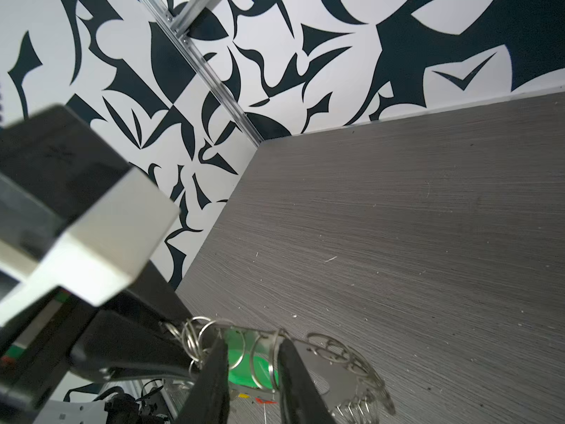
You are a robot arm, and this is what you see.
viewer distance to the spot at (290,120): 76.2cm
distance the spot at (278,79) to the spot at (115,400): 74.7cm
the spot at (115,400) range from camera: 35.5cm
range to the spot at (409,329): 33.4cm
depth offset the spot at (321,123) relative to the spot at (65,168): 66.0cm
